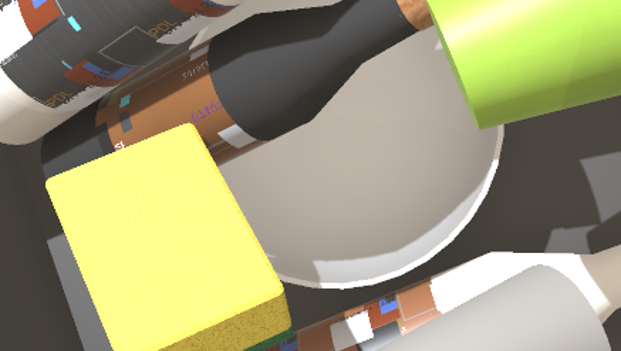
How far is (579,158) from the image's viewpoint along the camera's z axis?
0.70 m

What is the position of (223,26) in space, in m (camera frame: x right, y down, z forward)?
(-0.049, -0.085, 0.688)

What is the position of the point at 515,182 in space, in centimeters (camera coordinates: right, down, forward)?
(12.0, 0.4, 70.3)

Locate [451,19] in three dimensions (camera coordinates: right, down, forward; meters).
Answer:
(0.059, -0.066, 0.502)

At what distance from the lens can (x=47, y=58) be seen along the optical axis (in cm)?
57.9

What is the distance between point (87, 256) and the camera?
541 mm

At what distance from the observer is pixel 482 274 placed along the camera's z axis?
637 millimetres

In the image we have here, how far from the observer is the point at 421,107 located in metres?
0.71

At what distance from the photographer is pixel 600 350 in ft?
1.78

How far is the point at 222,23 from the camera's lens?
0.68 meters

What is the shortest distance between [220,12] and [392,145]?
0.18 meters

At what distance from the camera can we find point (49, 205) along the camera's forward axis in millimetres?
750

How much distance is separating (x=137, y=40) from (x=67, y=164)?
0.10 meters

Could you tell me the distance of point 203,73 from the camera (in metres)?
0.59
